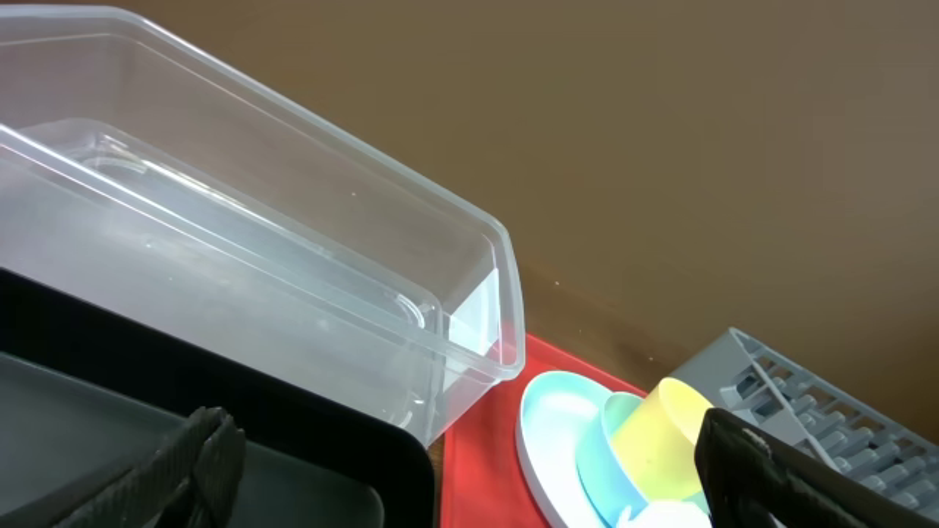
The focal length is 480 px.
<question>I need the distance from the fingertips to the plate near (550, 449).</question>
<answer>Around 0.268 m, I'd say.</answer>
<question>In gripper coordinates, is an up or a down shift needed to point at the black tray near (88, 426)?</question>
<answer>It's down.</answer>
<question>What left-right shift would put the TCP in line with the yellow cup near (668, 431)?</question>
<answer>My estimate is 0.131 m right.</answer>
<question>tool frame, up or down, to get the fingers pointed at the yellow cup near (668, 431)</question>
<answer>Move down.</answer>
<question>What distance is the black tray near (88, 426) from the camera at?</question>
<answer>Approximately 0.209 m.</answer>
